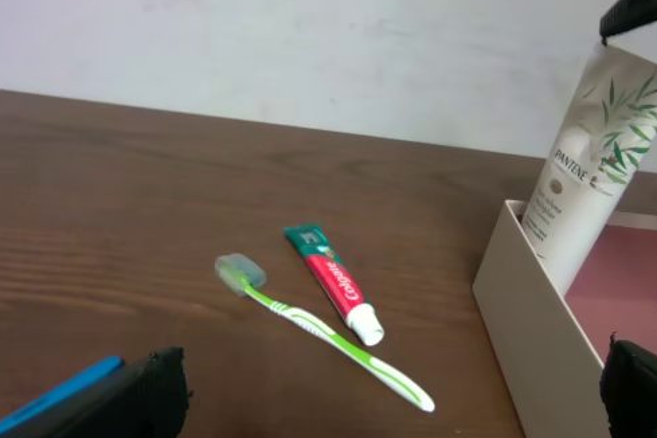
Scanning the image like a line of English text, which would you come to first, the toothbrush located at (241, 273) or the tube located at (629, 89)?
[a] the tube
[b] the toothbrush
[b]
Which direction, as seen by the camera, would carry the tube located at (629, 89) toward the toothbrush located at (241, 273) rather than away from it: right or left?
[a] right
[b] left
[b]
Sideways bump of the toothpaste located at (307, 237) with the gripper: leading edge is right or left, camera view?
[a] right
[b] left
[b]
If pixel rows were numbered from the bottom of the photo upward, which of the tube located at (629, 89) or the toothbrush located at (241, 273) would sit on a lower-numbered row?
[a] the toothbrush
[b] the tube
[a]
To touch the toothpaste located at (307, 237), would the camera have to travel farther than the tube located at (629, 89) is from it?
[a] yes
[b] no
[a]
